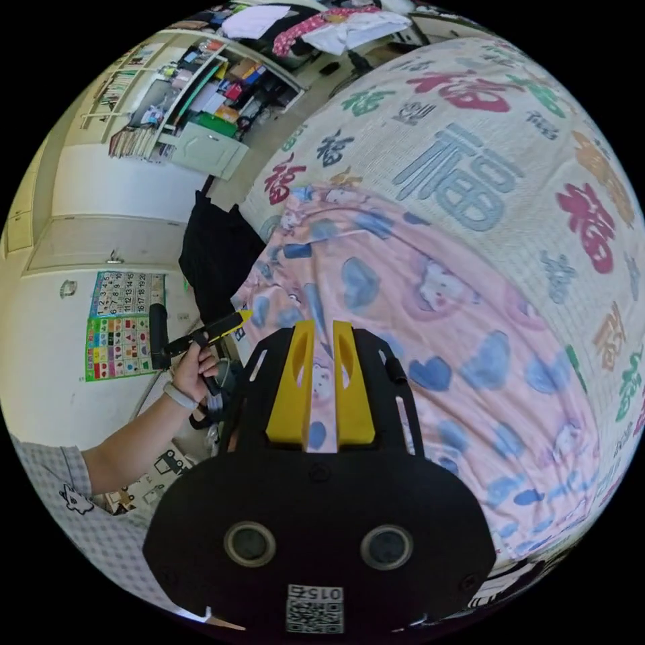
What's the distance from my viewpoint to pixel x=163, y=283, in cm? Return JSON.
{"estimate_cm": 125.1}
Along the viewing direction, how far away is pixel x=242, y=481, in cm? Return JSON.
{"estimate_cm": 4.1}
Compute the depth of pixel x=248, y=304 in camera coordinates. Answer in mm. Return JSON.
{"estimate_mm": 351}
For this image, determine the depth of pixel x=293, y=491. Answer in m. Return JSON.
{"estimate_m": 0.040}
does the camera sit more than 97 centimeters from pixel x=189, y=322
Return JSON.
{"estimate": true}
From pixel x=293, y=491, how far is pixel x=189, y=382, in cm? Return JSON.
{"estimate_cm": 32.0}
